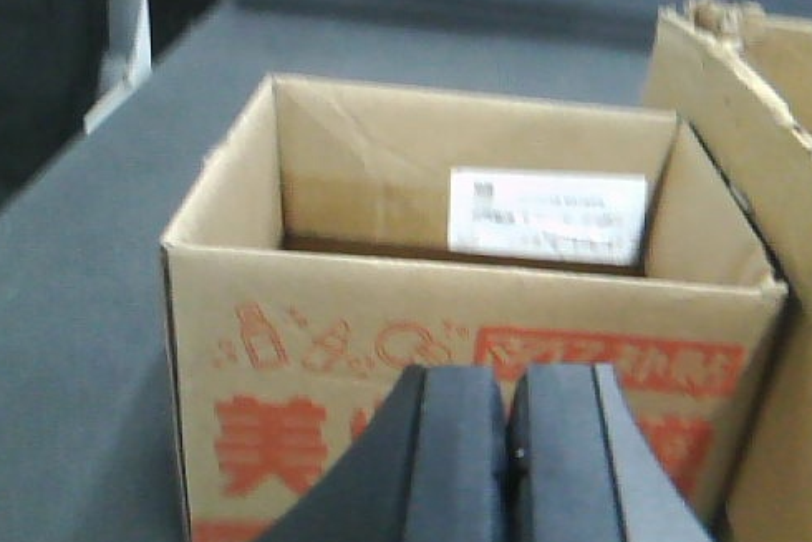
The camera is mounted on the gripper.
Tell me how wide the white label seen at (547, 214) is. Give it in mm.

47 millimetres

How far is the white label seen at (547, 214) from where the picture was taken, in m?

0.40 metres

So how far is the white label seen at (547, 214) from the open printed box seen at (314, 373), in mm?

165 millimetres

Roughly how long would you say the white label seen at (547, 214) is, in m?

0.10 metres

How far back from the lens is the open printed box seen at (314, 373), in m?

0.27 metres

